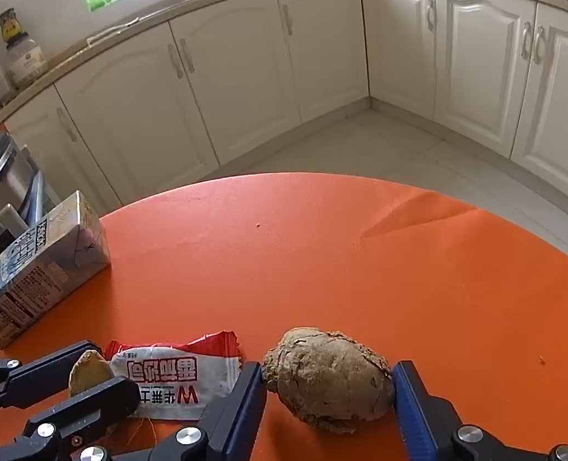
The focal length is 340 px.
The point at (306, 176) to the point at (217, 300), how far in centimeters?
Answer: Measured in 3D, the distance from the point at (306, 176) to the point at (217, 300) is 9.6 centimetres.
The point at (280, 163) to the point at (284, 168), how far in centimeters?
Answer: Measured in 3D, the distance from the point at (280, 163) to the point at (284, 168) is 4.0 centimetres.
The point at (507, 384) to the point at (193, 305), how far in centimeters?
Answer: Measured in 3D, the distance from the point at (507, 384) to the point at (193, 305) is 14.6 centimetres.
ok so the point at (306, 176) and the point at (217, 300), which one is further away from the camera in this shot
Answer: Seen from the camera, of the point at (306, 176) and the point at (217, 300) the further one is the point at (306, 176).
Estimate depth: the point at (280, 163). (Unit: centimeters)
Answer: In this image, the depth of the point at (280, 163) is roughly 148.8 centimetres.
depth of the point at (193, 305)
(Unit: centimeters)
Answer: Along the camera's viewing axis, the point at (193, 305) is 16.2 centimetres out.
